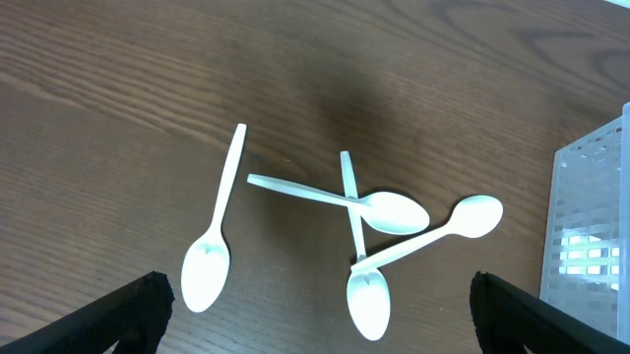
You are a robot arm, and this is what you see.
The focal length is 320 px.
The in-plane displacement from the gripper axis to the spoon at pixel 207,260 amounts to 0.091 m to the left and 0.106 m down.
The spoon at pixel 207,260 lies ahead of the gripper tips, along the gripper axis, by 0.137 m.
